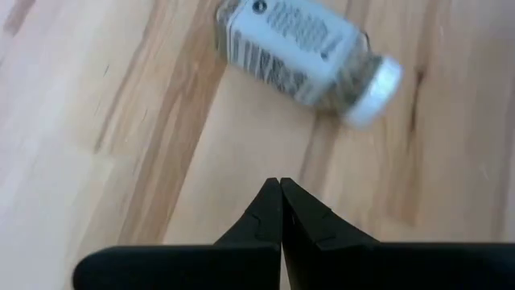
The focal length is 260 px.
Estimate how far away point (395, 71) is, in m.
0.144
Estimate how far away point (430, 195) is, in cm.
17.7
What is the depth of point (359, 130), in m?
0.181
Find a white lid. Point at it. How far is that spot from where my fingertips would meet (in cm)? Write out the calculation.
Where the fingertips would meet: at (281, 190), depth: about 10.9 cm
White lid: at (380, 91), depth: about 14.0 cm
Ahead = object depth - fingertip depth = 14.0 - 10.9 = 3.1 cm
Right of the fingertips: about 5.6 cm
Down from the fingertips: about -4.8 cm
Distance = sqrt(ahead^2 + right^2 + down^2) = sqrt(3.1^2 + 5.6^2 + (-4.8)^2) = 8.0 cm
